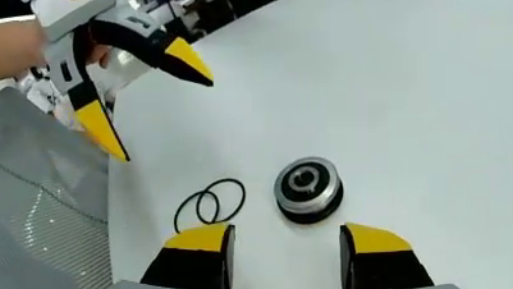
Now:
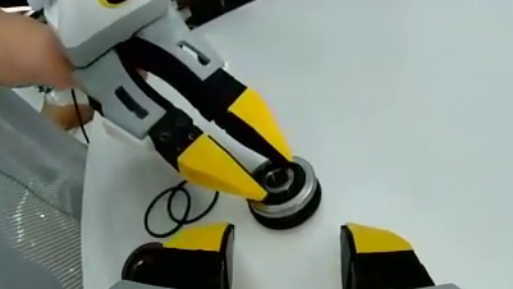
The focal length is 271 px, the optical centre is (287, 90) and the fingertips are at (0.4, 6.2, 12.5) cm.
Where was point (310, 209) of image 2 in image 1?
[332, 207]
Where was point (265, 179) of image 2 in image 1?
[292, 179]
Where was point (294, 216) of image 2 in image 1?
[318, 213]
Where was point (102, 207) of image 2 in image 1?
[130, 210]
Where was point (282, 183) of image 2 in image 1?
[308, 183]
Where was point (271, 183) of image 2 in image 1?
[298, 182]
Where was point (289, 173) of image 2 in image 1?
[315, 173]
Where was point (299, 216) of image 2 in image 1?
[322, 214]
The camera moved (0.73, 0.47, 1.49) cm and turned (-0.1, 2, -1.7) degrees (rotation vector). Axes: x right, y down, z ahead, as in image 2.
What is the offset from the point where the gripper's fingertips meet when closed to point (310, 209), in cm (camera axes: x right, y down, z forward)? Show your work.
Match in image 1: (332, 207)
Lens distortion: too large to triangulate
Depth ≈ 13.6 cm
Right of the camera ≈ 1.2 cm
Down from the camera ≈ 6.4 cm
From the fingertips = (right, down, depth) − fingertips = (1.2, 6.4, 13.6) − (0.4, 6.2, 12.5) = (0.8, 0.2, 1.1) cm
Between the fingers? maybe
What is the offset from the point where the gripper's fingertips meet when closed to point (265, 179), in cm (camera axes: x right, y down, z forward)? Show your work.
Match in image 1: (292, 179)
Lens distortion: small
Without the rotation = (292, 179) rotated by (0.1, -2, 1.7) degrees = (280, 178)
Disparity in x = 280 − 265 = 15 px
Pixels from centre = 280 − 287 = -7 px
Depth = (focal length × move right − pixels from centre × move ahead) ÷ disparity = (271 × 0.73 − (-7) × 1.49) ÷ 15 = (197.83 − (-10.43)) ÷ 15 = 208.26 ÷ 15 = 13.9 cm
Right of the camera ≈ -1.2 cm
Down from the camera ≈ 4.8 cm
From the fingertips = (right, down, depth) − fingertips = (-1.2, 4.8, 13.9) − (0.4, 6.2, 12.5) = (-1.6, -1.4, 1.4) cm
Between the fingers? maybe
